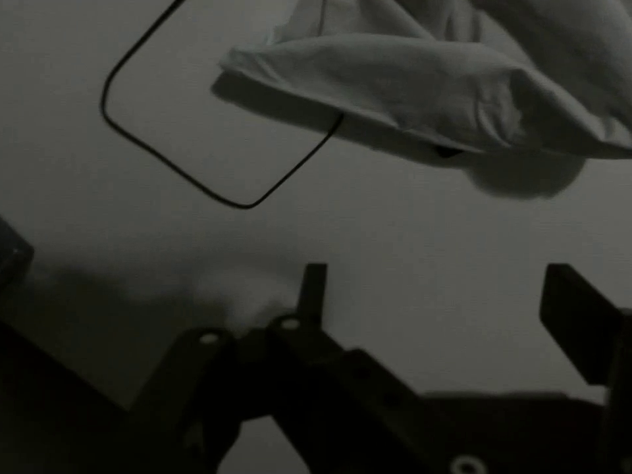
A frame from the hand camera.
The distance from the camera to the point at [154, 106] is 467 mm.
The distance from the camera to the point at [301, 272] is 592 mm.
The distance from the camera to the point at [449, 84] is 407 mm.
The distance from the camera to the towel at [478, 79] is 398 mm.
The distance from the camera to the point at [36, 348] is 626 mm.
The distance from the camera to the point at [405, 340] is 667 mm.
